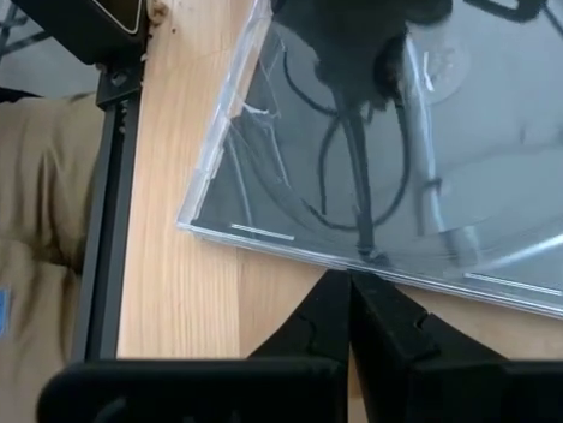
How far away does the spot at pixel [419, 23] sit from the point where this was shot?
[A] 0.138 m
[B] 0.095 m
A
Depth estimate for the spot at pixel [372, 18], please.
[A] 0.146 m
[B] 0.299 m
A
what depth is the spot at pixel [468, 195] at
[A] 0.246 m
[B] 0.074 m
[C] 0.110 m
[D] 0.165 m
C
